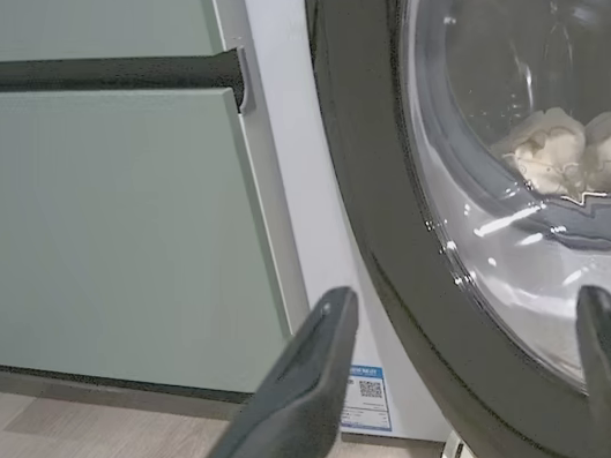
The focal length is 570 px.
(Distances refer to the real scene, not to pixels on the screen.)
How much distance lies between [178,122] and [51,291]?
323 mm

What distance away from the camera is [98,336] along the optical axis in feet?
2.563

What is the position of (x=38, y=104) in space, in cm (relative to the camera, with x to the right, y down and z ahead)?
(-24.4, -11.8, 61.2)

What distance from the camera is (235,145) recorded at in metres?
0.547

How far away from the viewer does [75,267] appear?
721mm

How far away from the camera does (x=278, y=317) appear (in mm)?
647

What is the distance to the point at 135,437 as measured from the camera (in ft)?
2.829

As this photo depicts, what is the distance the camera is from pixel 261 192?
1.865ft

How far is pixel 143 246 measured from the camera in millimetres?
662

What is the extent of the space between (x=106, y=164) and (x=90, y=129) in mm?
36

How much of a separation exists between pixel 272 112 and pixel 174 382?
0.418 metres

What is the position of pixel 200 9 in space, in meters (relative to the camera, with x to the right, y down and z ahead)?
(-0.081, -0.175, 0.486)

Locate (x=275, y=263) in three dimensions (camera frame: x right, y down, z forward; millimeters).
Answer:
(-28, 36, 609)

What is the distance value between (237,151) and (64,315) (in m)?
0.367

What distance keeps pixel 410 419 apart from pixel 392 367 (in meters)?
0.083

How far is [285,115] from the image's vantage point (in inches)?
20.05

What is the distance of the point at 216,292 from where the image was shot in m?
0.660
